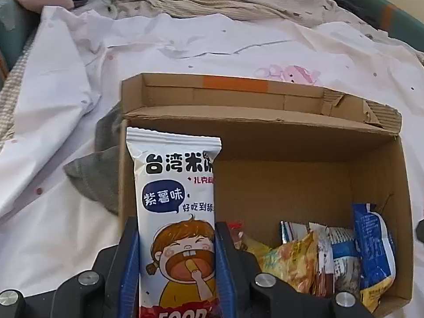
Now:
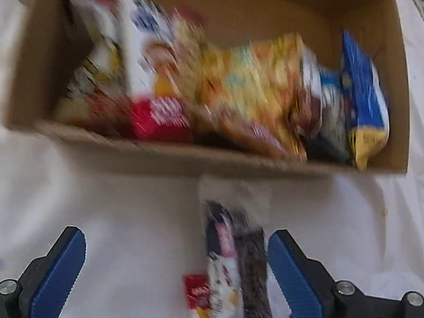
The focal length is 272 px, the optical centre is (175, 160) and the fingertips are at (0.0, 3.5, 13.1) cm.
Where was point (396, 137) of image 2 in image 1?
[403, 270]
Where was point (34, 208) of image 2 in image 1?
out of view
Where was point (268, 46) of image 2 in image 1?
[290, 249]
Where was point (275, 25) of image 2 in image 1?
[299, 193]
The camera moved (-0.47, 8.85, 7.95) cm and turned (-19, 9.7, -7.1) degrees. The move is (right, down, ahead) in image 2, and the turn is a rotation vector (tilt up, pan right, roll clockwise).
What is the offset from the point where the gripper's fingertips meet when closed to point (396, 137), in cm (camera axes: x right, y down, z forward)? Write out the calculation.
Same point in image 1: (403, 270)
Lens distortion: too large to triangulate
Depth ≈ 17.8 cm
Right of the camera ≈ 19.3 cm
Down from the camera ≈ -2.0 cm
From the fingertips = (right, down, depth) - fingertips = (19.3, -2.0, 17.8) - (0.0, 3.5, 13.1) = (19.3, -5.5, 4.7) cm
Would closing now pinch that exact spot? no
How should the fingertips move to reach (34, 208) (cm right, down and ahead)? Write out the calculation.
Same point in image 1: out of view, so can't triangulate
Depth ≈ 16.2 cm
Right of the camera ≈ -9.4 cm
Down from the camera ≈ 3.2 cm
From the fingertips = (right, down, depth) - fingertips = (-9.4, 3.2, 16.2) - (0.0, 3.5, 13.1) = (-9.4, -0.3, 3.1) cm
Would closing now pinch that exact spot? no
